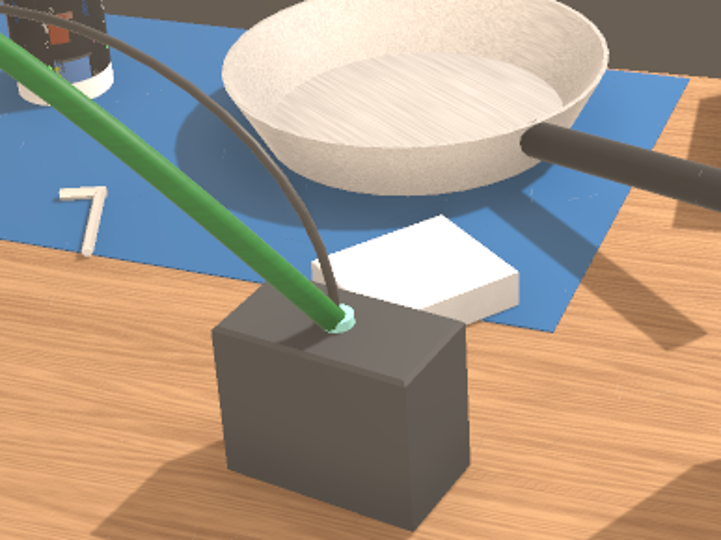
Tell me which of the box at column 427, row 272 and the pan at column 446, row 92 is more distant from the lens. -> pan
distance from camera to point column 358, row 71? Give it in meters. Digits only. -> 1.227
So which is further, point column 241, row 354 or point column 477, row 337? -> point column 477, row 337
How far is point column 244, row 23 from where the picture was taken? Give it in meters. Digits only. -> 1.687
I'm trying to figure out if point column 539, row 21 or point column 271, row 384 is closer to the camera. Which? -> point column 271, row 384
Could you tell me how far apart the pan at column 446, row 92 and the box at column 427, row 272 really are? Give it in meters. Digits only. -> 0.250
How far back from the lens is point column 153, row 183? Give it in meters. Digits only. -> 0.762
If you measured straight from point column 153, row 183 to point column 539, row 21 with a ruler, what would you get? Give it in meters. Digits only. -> 0.507
